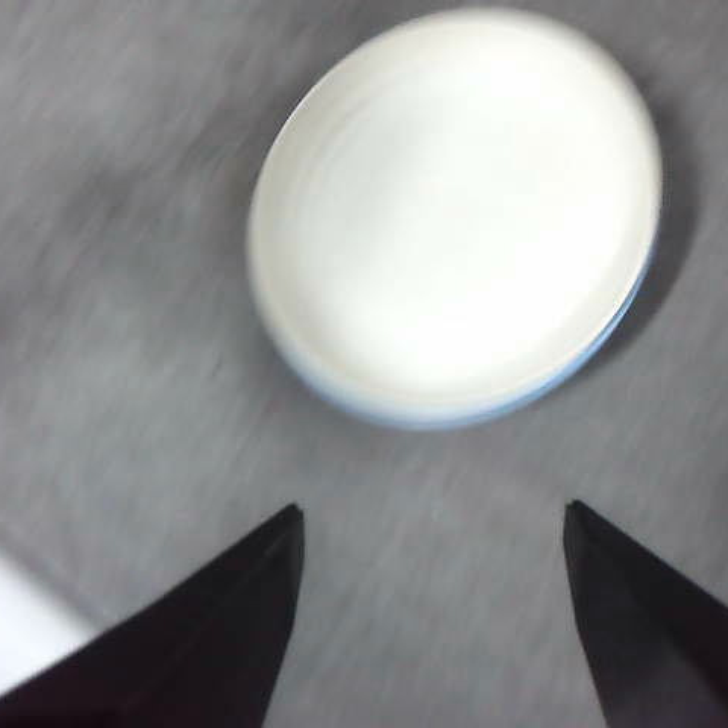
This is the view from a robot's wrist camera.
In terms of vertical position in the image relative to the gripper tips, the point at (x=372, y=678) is further down.
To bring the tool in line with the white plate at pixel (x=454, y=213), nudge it right.
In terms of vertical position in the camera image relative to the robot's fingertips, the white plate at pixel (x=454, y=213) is further up.
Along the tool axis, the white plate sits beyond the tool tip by 25 cm.
